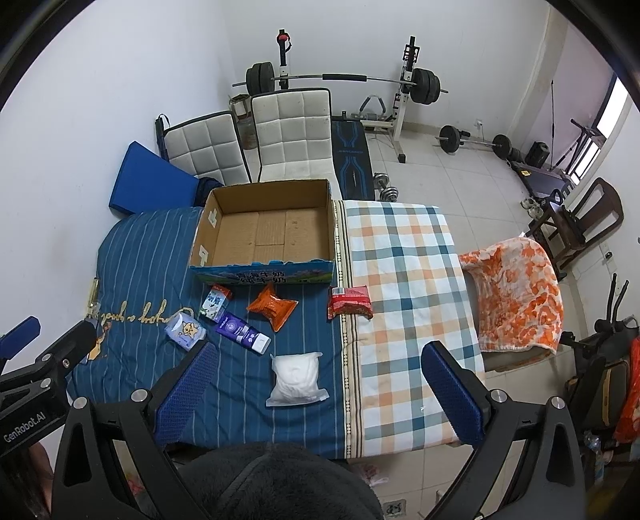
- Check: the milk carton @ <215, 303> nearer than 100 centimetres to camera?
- Yes.
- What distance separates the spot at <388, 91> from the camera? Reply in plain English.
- I'd say 169.1 centimetres.
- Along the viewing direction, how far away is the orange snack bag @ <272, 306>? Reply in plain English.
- It's roughly 54.0 centimetres from the lens.
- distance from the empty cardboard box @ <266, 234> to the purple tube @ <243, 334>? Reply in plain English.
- That's roughly 28.3 centimetres.
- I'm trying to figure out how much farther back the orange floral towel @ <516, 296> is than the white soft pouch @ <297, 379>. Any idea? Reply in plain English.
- Approximately 12.3 centimetres.
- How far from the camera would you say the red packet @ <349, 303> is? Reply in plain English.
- 54.8 centimetres or so.
